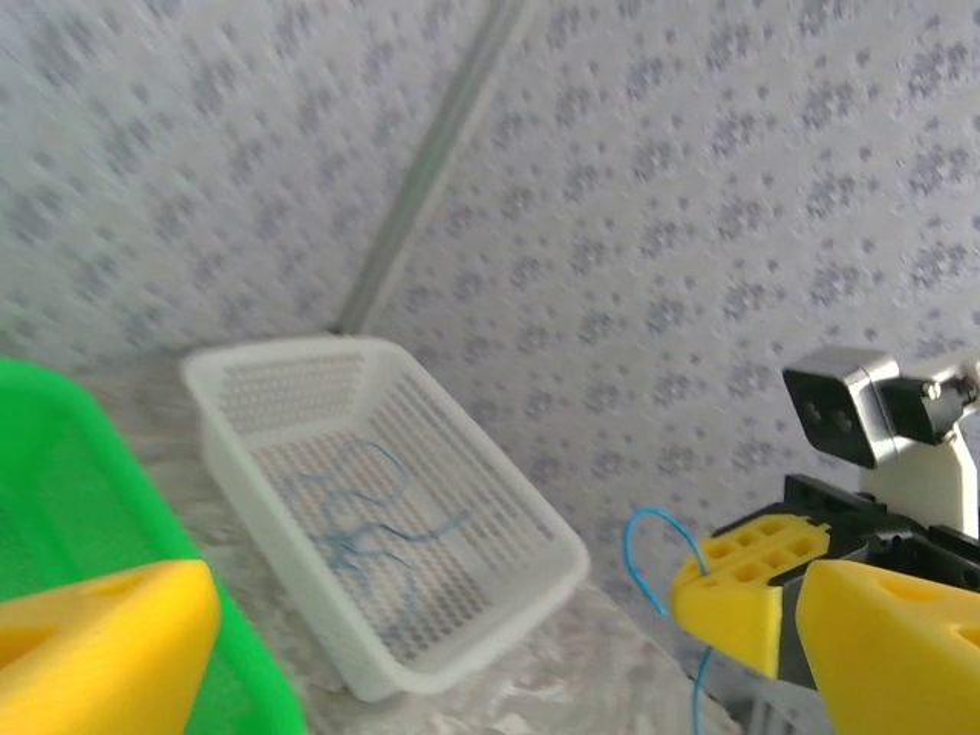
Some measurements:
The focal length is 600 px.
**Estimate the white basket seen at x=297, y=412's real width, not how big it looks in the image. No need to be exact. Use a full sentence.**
The white basket seen at x=297, y=412 is approximately 25 cm in width.

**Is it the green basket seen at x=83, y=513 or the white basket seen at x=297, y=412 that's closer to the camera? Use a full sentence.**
Between the green basket seen at x=83, y=513 and the white basket seen at x=297, y=412, the one closer to the camera is the green basket.

